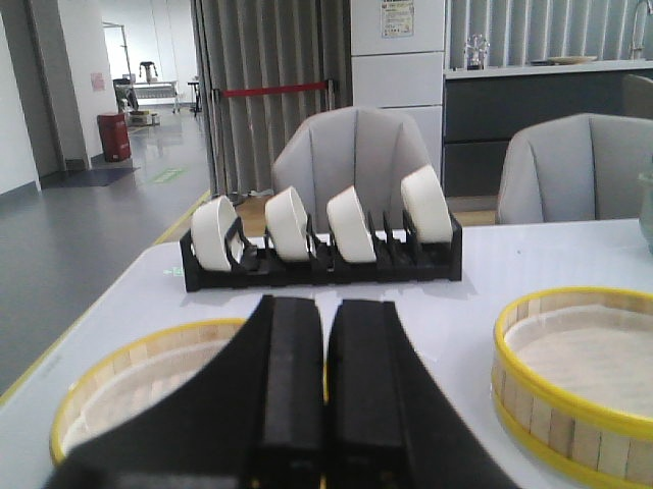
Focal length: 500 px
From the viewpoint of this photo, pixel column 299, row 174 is 1.544 metres away.
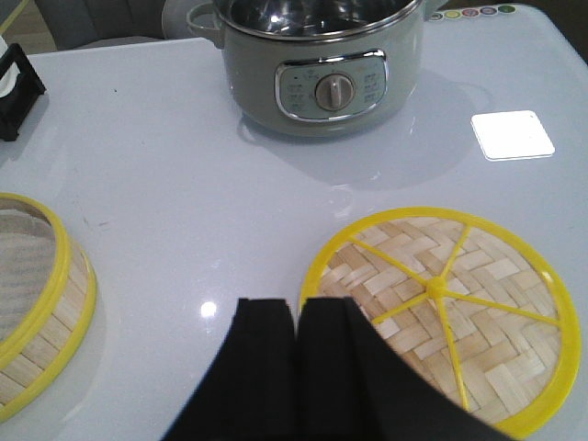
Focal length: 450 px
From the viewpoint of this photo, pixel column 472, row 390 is 0.325 metres away.
